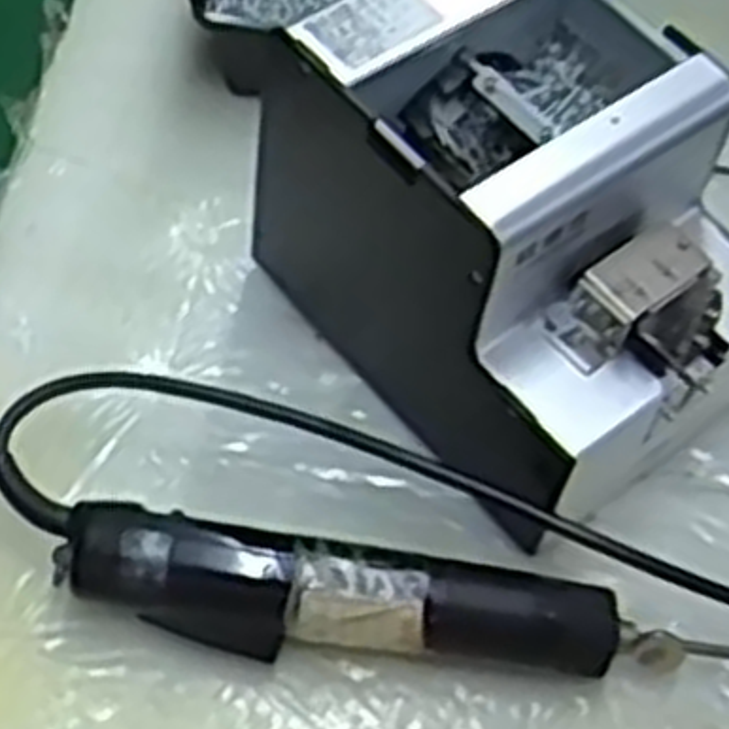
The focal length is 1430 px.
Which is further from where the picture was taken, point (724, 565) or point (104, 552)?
point (724, 565)

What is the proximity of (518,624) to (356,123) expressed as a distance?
7.37 inches

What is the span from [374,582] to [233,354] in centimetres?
14.1

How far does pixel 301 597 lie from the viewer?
0.509 meters

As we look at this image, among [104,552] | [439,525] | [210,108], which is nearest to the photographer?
[104,552]

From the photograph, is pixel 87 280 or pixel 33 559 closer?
pixel 33 559

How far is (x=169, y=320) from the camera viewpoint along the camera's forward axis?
24.17 inches

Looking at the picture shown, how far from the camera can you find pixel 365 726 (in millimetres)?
517

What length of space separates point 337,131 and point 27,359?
165 millimetres

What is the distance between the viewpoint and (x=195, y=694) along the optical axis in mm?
521

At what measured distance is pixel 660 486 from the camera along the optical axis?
0.590 m

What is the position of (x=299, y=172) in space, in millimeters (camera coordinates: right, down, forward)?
(-25, -75, 558)

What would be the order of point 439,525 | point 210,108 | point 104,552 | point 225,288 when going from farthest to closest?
point 210,108, point 225,288, point 439,525, point 104,552

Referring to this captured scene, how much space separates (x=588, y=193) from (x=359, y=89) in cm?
9.3

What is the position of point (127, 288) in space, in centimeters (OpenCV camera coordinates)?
(-10.3, -3.3, 62.2)

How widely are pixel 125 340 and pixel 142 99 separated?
5.62 inches

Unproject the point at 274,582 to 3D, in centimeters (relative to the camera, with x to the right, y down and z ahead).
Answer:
(-3.2, 7.8, 51.2)

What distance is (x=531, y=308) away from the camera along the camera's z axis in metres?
0.530

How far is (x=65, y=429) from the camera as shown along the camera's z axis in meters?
0.585

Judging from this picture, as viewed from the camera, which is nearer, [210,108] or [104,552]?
[104,552]

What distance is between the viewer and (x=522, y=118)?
52.9 cm

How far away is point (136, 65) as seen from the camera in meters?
0.691

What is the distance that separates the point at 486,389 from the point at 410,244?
59 mm
